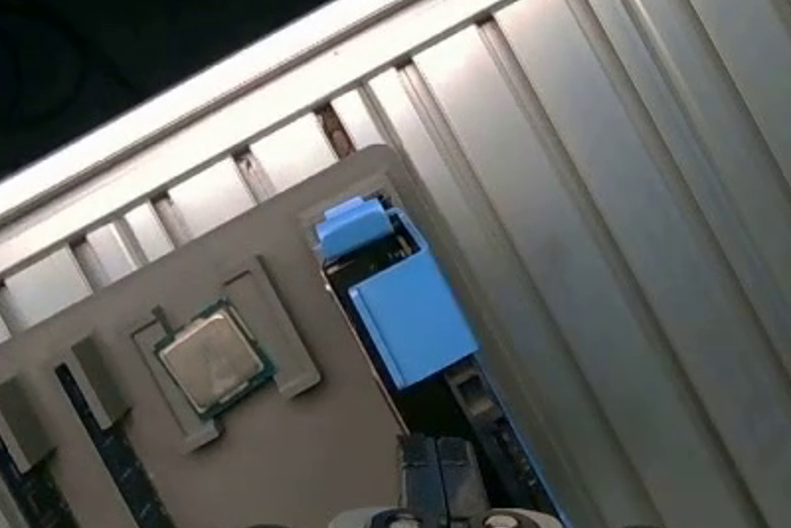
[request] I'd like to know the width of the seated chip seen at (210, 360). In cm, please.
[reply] Approximately 3.5 cm.
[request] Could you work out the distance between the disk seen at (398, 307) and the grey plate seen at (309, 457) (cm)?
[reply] 17.8 cm
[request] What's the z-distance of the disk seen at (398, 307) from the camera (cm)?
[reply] Maybe 17.7 cm.
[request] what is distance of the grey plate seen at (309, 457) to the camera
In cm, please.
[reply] Close to 32.7 cm.
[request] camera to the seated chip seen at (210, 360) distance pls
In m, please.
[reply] Depth: 0.315 m.
